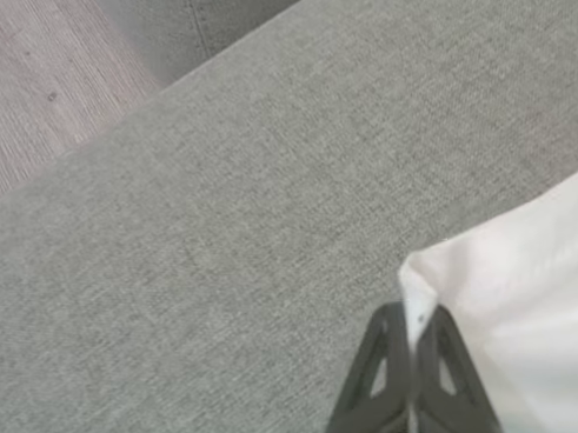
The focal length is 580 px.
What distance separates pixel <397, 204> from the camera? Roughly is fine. 0.15 m
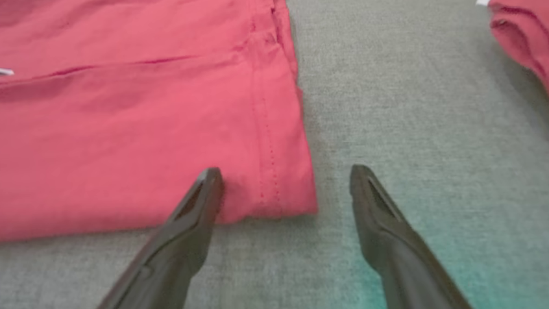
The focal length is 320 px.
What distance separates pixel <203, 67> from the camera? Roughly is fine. 0.16 m
